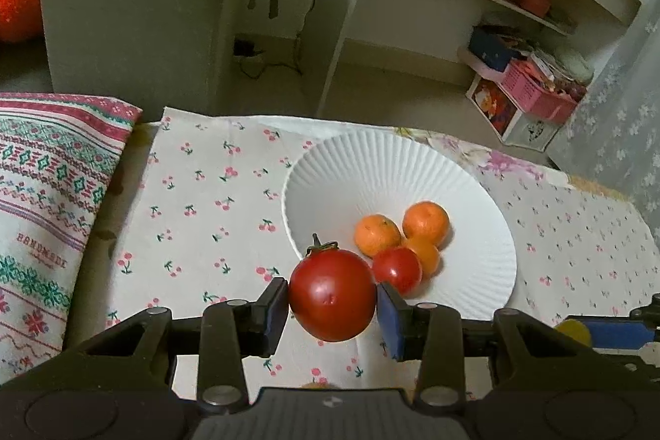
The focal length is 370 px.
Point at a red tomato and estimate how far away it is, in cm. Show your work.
Position in the image: (331, 294)
Edges: (310, 334), (355, 253)
Size in pixels = √((355 − 310)² + (334 − 253)²) = 93 px
Actual size ≈ 3.8 cm
Distance from the camera = focal length × actual size ÷ size in pixels = 370 × 3.8 ÷ 93 = 15.1 cm
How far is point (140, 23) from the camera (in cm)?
27.0
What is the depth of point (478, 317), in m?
0.253
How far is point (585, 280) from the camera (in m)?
0.374
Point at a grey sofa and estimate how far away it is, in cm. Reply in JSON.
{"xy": [145, 12], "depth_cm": 26.3}
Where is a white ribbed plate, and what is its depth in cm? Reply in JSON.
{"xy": [392, 171], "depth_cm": 35.9}
